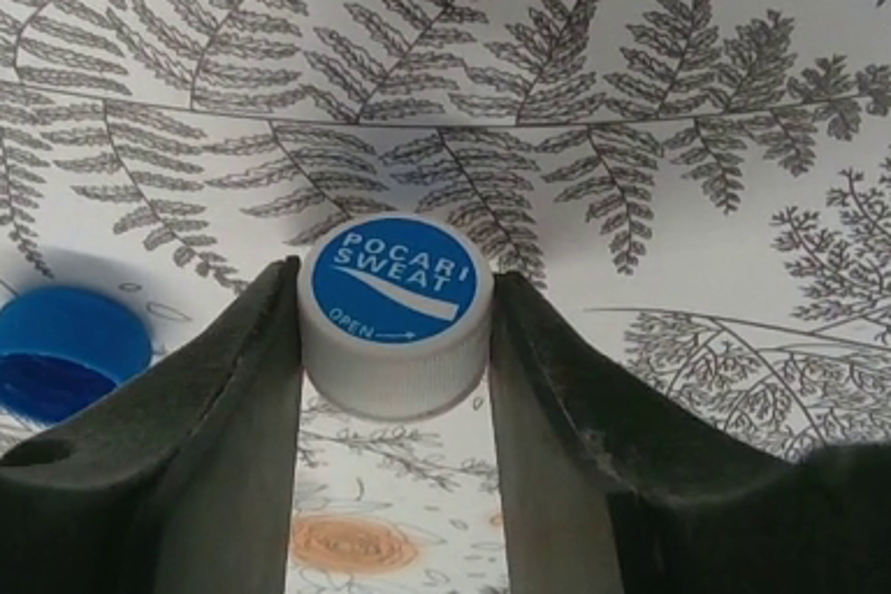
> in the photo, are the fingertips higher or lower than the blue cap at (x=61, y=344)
higher
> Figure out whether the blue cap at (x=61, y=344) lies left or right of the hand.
left
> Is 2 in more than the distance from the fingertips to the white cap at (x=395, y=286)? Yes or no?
yes
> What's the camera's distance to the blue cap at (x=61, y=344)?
approx. 6.4 in
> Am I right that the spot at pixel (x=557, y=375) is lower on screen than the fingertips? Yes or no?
yes
